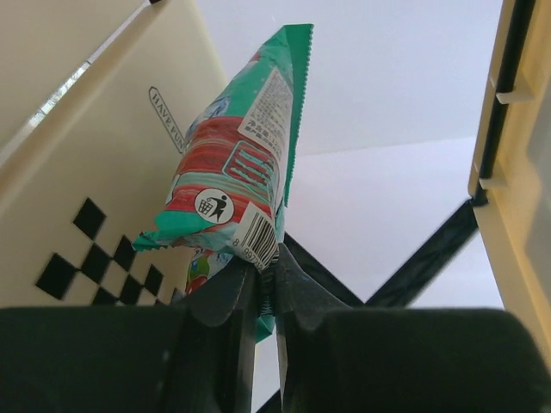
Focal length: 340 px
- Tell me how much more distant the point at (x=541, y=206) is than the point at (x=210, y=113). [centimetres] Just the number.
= 9.0
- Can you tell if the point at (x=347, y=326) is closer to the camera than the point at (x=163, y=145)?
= Yes
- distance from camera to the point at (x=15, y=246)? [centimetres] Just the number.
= 9.9
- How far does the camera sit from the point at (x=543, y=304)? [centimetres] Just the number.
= 22.1
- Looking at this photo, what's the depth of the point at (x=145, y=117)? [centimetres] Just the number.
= 16.2
